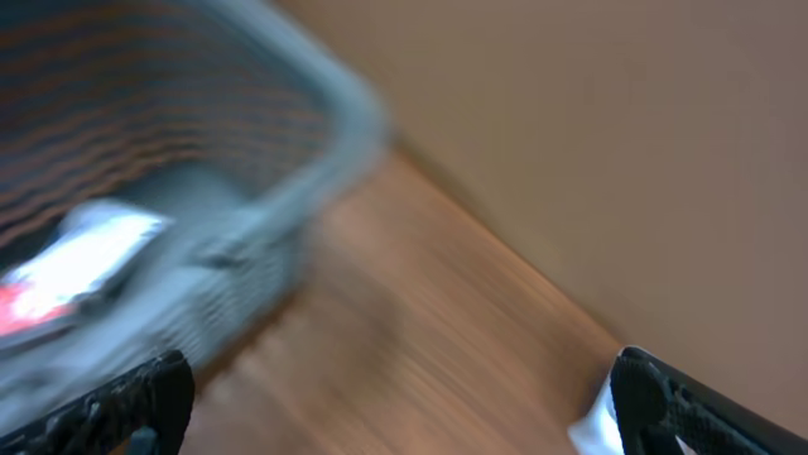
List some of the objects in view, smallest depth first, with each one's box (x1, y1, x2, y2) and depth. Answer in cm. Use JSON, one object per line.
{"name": "white object", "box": [5, 200, 169, 313], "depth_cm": 45.4}
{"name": "gray plastic basket", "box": [0, 0, 386, 431], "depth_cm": 46.0}

